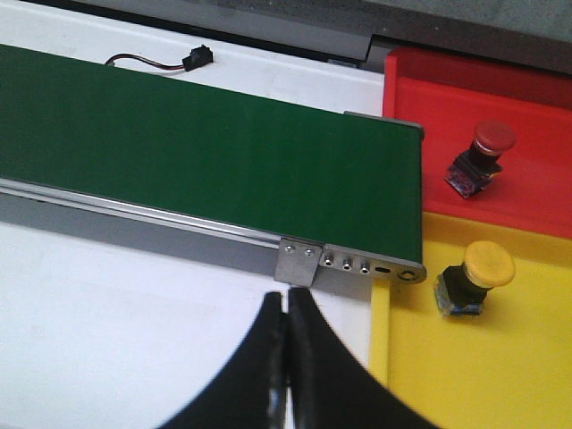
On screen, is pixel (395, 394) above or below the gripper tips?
Below.
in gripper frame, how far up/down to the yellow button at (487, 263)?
Down: 8.7 centimeters.
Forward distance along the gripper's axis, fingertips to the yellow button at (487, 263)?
19.8 centimeters.
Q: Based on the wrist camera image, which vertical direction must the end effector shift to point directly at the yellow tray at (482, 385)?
Down.
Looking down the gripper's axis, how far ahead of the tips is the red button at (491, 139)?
30.5 centimeters.
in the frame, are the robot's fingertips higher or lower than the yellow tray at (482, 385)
Higher.
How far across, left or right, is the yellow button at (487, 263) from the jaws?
Right: 14.8 centimeters.
